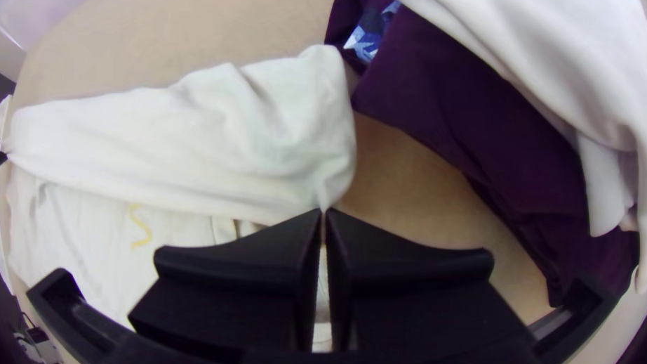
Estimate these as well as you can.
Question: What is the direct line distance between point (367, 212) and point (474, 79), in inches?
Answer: 4.1

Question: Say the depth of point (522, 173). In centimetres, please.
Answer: 8.0

